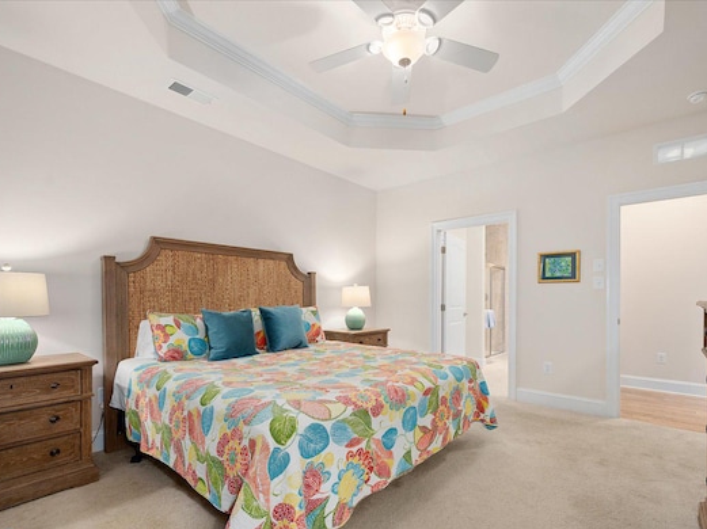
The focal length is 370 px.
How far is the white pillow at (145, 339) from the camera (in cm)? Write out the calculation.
Opposite edges: (146, 319), (145, 358)
Real size ≈ 30.7 cm
Size in pixels = √((146 - 145)² + (358 - 319)²) = 39 px
Depth = focal length · real size / size in pixels = 370 · 30.7 / 39 = 291.3 cm
